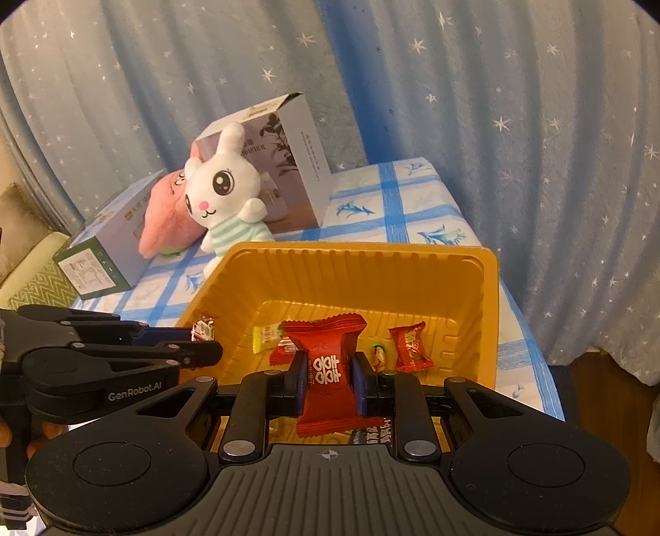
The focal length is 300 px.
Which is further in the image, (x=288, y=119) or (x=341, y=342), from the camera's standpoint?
(x=288, y=119)

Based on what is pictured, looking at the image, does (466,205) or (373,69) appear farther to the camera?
(466,205)

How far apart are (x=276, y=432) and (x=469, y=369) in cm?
15.8

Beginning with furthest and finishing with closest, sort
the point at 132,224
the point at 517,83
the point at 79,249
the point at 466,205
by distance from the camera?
1. the point at 466,205
2. the point at 132,224
3. the point at 79,249
4. the point at 517,83

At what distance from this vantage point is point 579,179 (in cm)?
41.4

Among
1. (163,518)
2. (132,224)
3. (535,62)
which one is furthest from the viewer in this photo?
(132,224)

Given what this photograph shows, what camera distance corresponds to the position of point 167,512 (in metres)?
0.035

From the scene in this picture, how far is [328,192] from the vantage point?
496mm

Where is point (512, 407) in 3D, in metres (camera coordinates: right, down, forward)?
(0.049, 0.032, 0.067)

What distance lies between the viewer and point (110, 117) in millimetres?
606

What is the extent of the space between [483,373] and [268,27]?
562 mm

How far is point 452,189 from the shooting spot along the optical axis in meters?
0.555

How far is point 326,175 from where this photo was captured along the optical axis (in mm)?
493

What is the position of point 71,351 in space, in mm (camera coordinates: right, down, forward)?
(-133, 34, 115)

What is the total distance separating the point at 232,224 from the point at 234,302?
9.9 cm

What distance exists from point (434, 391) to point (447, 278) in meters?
0.178

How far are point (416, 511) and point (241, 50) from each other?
2.031ft

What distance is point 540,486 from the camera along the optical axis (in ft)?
0.126

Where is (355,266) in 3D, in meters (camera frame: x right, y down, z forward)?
(0.024, -0.017, 0.281)

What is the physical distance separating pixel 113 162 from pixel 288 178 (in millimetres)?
794

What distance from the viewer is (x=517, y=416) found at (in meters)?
0.061

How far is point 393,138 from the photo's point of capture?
0.549 metres

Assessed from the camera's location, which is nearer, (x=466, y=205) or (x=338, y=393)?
(x=338, y=393)
